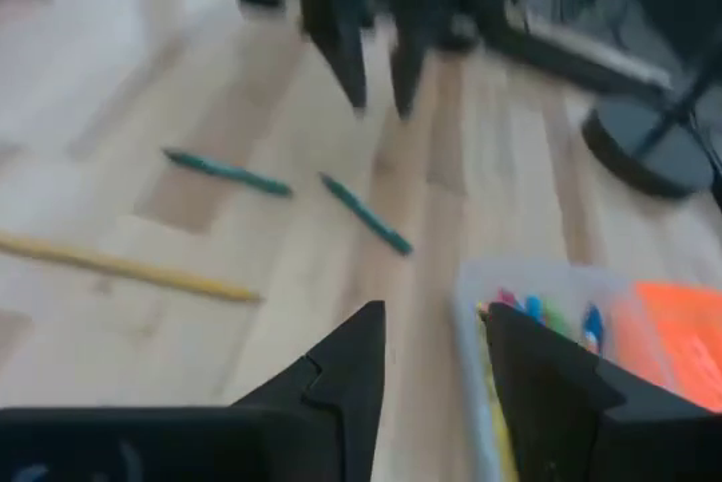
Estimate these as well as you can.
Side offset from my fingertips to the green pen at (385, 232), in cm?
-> left: 1.9 cm
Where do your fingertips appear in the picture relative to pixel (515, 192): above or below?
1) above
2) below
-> 2
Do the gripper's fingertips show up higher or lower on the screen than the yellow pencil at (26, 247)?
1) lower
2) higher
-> 1
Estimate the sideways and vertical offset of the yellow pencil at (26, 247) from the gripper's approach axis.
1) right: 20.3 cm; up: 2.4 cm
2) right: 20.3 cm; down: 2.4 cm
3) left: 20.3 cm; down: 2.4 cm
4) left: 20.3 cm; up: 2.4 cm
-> 3
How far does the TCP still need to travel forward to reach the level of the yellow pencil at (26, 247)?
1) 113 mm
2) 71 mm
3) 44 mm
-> 1
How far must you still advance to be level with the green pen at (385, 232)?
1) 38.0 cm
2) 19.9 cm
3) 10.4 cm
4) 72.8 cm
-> 2
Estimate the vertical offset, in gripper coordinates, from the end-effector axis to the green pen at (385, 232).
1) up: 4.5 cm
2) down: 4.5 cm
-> 2
